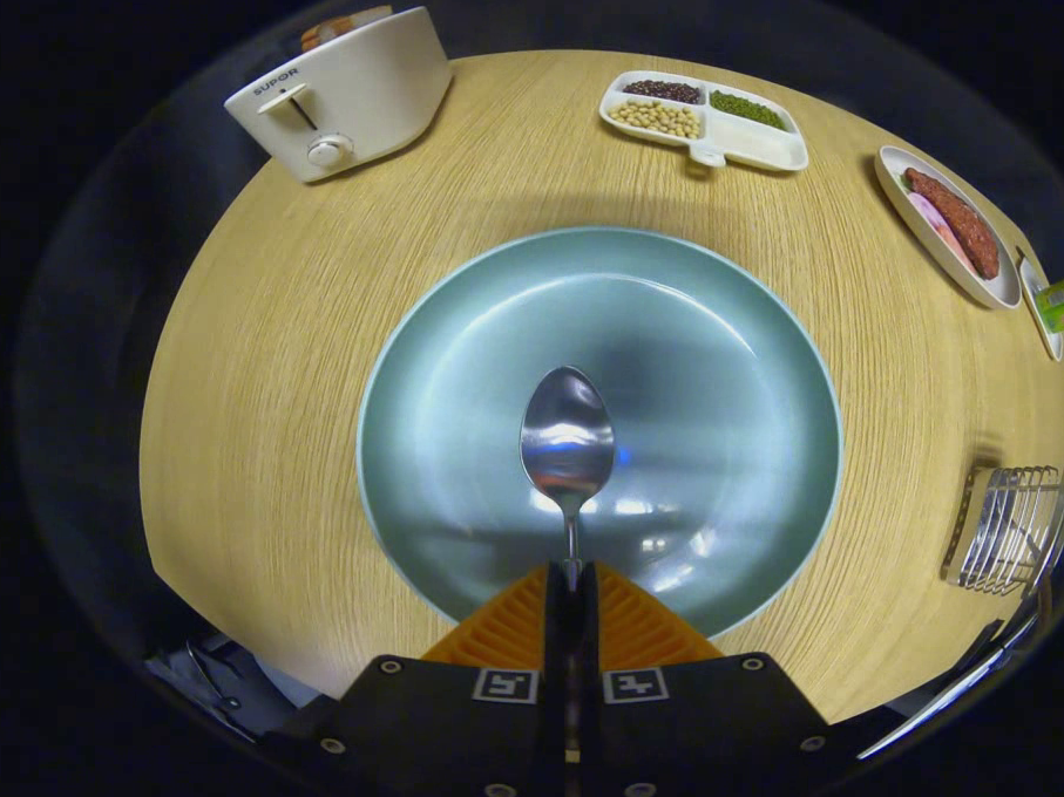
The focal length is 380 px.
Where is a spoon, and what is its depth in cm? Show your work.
Location: (568, 440)
Edges: (538, 490), (614, 461)
Size in the image = √((614 − 538)² + (490 − 461)²) = 81 px
Real size ≈ 3.5 cm
Depth = focal length × real size / size in the image = 380 × 3.5 / 81 = 16.4 cm
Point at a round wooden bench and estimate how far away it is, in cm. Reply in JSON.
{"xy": [307, 365], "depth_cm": 20.4}
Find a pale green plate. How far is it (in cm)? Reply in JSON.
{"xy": [729, 365], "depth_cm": 17.4}
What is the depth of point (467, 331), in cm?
17.9
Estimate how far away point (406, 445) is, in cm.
17.2
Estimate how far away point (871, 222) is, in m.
0.195
